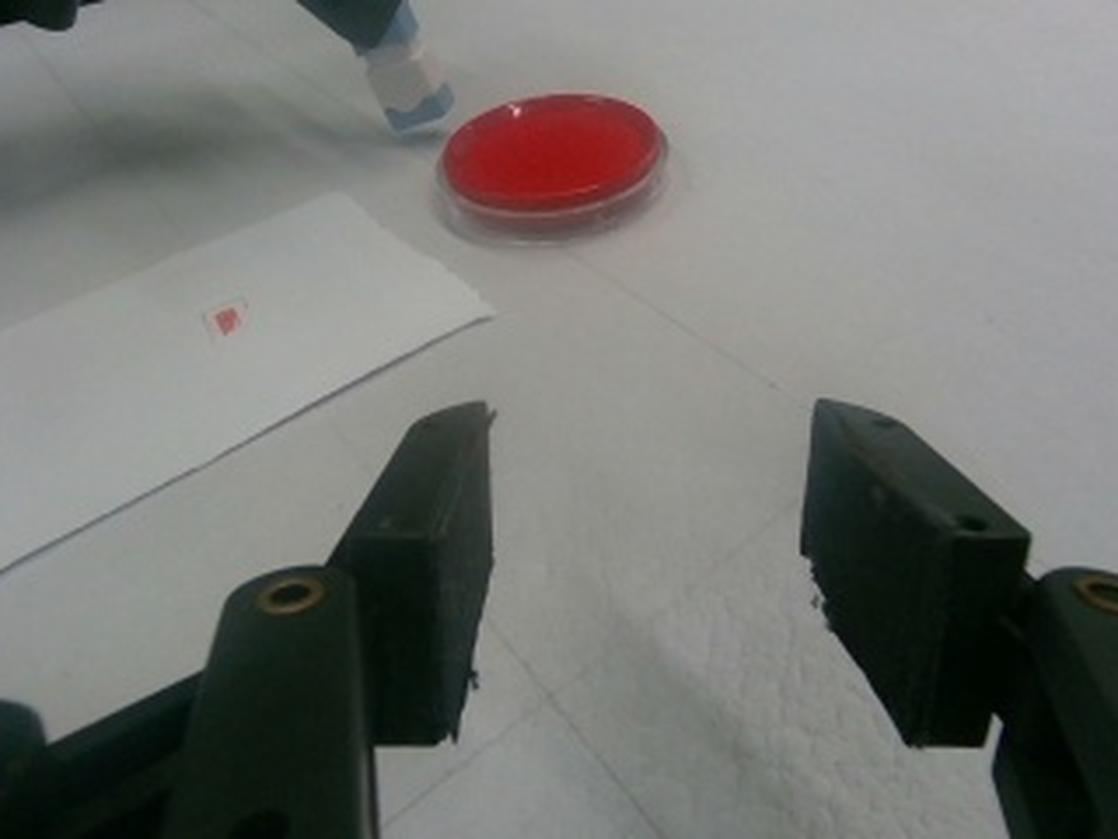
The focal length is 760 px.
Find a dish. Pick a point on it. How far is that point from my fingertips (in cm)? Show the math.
Where the fingertips would meet: pixel (642, 463), depth ≈ 11.2 cm
Dish: pixel (550, 155), depth ≈ 26.0 cm
Ahead = object depth − fingertip depth = 26.0 − 11.2 = 14.8 cm
Right of the fingertips ≈ -2.0 cm
Down from the fingertips ≈ -9.7 cm
Straight-line distance = √(ahead² + right² + down²) = √(14.8² + (-2.0)² + (-9.7)²) = 17.8 cm
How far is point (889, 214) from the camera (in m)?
0.240
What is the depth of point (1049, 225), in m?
0.229
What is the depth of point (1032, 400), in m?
0.181
